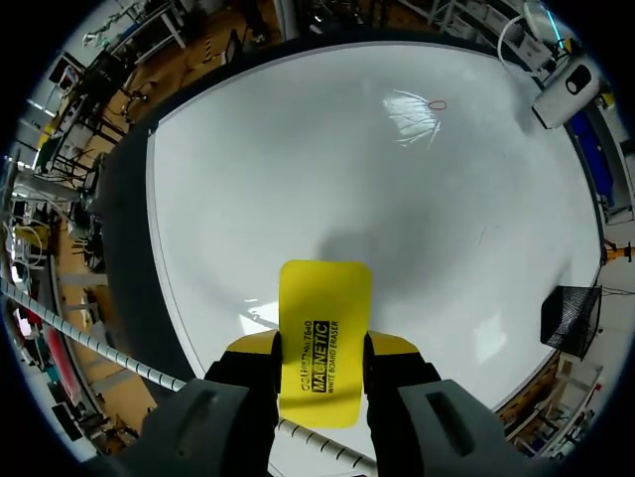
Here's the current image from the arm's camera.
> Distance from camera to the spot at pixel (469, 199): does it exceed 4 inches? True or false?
true
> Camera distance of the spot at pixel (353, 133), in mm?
About 188 millimetres.
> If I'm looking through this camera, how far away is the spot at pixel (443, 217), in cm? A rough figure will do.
18 centimetres or so.
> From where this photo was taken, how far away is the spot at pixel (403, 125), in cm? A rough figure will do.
That's 19 centimetres.
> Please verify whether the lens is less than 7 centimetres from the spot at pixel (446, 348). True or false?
false
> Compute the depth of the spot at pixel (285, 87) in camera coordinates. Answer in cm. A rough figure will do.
The depth is 20 centimetres.
